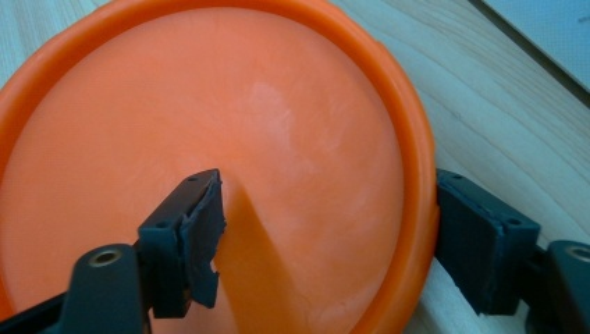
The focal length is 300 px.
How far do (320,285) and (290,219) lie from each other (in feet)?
0.068

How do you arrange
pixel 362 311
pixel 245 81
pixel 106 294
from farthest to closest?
pixel 245 81 > pixel 362 311 > pixel 106 294

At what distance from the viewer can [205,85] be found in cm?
11.3

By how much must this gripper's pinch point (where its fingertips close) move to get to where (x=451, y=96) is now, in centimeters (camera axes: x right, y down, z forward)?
(5.5, -3.7, 1.0)

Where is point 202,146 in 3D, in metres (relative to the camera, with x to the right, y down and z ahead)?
(-0.031, -0.007, 0.102)

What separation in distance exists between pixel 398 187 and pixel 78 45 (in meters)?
0.135

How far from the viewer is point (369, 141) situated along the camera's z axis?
9.6 cm

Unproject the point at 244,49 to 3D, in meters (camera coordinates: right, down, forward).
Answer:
(-0.019, -0.046, 0.116)

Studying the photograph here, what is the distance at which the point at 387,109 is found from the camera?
97 millimetres

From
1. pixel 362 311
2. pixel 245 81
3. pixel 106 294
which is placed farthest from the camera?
pixel 245 81

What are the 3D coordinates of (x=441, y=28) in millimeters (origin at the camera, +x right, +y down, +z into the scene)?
(67, -63, 136)

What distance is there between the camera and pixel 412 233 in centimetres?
8.1

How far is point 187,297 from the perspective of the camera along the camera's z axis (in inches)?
2.56

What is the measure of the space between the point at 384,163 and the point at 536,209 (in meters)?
0.059

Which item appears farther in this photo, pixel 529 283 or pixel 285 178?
pixel 285 178

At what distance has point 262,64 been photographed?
0.366ft

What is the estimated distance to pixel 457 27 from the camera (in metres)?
0.136

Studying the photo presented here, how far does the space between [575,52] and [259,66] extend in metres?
0.117

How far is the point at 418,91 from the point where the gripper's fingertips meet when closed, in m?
0.060

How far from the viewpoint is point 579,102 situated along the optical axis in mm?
118

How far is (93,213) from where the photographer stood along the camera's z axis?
0.319 ft

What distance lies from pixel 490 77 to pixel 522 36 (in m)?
0.028

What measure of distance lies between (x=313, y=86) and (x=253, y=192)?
1.64 inches

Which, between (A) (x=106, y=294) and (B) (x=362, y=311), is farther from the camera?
(B) (x=362, y=311)

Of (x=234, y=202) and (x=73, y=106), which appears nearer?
(x=234, y=202)

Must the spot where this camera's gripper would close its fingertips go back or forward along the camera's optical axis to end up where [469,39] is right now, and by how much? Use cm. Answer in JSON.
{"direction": "forward", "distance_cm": 2.1}

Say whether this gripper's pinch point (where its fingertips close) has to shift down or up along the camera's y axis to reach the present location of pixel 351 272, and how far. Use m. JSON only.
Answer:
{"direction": "down", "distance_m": 0.021}
